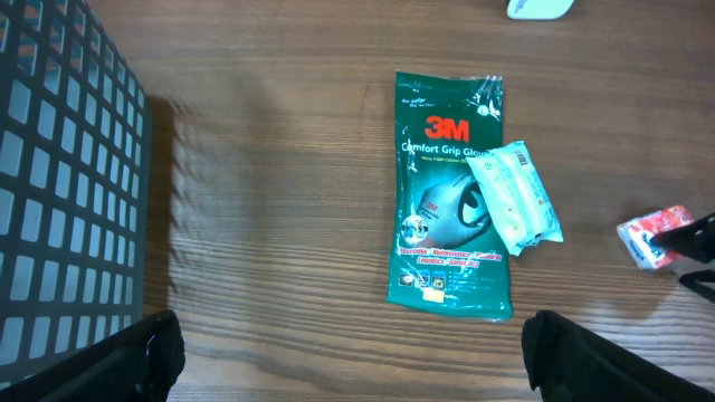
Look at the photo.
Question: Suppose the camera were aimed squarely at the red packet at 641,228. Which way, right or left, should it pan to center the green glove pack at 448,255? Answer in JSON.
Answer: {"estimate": "left"}

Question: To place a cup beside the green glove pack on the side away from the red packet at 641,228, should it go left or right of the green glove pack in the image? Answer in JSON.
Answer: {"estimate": "left"}

